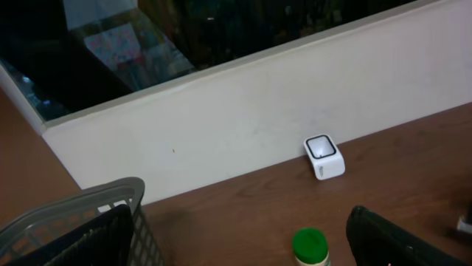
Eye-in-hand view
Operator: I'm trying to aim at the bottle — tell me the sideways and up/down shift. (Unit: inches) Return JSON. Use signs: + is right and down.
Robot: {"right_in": 5.3, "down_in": 12.4}
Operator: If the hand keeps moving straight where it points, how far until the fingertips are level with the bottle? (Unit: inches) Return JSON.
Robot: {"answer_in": 9.6}
